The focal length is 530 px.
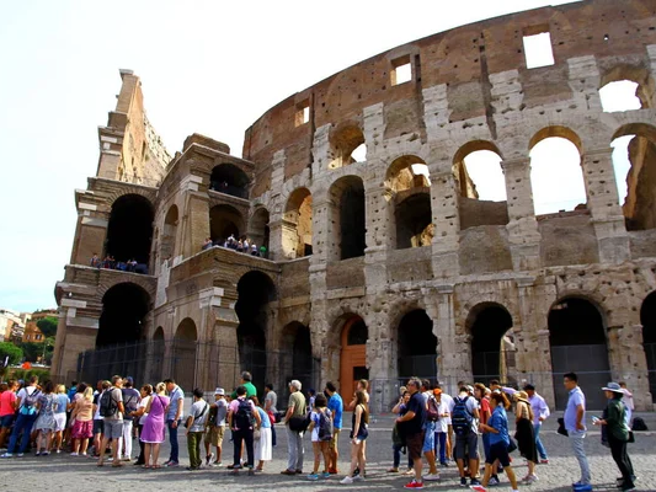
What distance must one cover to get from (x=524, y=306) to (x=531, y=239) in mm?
2056

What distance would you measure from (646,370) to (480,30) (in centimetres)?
1216

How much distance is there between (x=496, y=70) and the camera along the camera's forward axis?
57.9ft

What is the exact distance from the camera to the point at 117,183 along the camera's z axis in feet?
81.4

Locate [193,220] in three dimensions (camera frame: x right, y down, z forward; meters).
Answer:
(-5.28, -0.99, 20.88)

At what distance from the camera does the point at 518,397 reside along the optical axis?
262 inches

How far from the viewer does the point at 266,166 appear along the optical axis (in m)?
23.3

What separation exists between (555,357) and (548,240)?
342cm

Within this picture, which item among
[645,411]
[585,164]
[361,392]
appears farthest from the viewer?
[585,164]

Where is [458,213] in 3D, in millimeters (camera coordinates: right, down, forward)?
(4243, -1061, 17100)

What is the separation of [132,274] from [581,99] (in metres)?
18.6

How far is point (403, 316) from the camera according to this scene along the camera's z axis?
17771 millimetres

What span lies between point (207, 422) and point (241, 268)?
10693mm

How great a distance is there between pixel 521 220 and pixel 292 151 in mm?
10201

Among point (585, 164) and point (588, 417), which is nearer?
point (588, 417)

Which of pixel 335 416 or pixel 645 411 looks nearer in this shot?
pixel 335 416

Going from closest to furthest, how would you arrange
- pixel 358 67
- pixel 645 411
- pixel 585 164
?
pixel 645 411
pixel 585 164
pixel 358 67

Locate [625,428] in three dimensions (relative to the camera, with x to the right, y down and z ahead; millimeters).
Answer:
(3363, 2064, 5903)

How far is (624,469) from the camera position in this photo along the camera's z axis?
586 centimetres

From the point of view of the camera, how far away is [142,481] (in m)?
7.17

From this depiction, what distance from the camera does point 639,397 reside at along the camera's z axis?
44.6 ft

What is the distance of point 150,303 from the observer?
23.4 m
